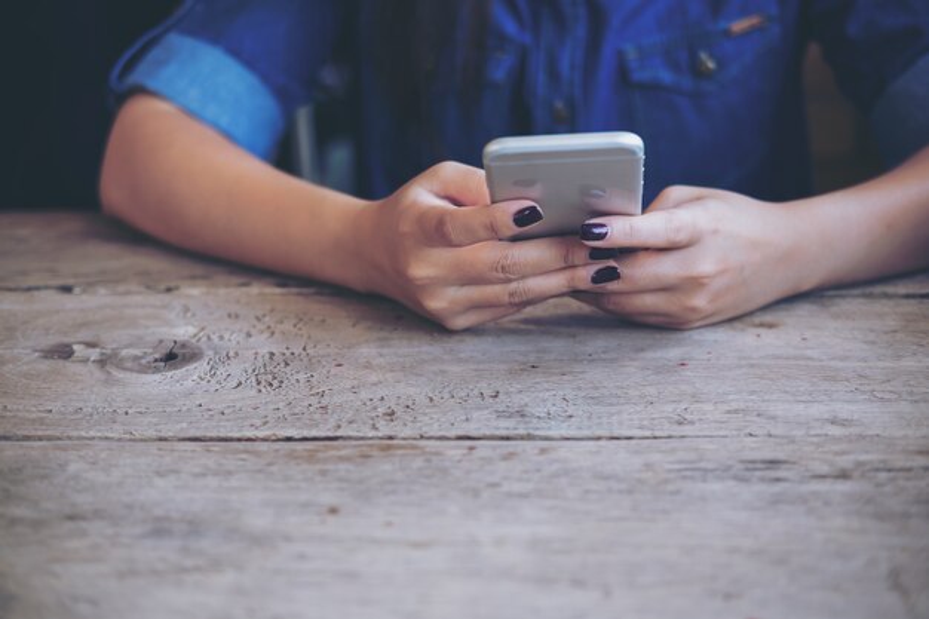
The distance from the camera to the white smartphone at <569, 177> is 60.4 centimeters.
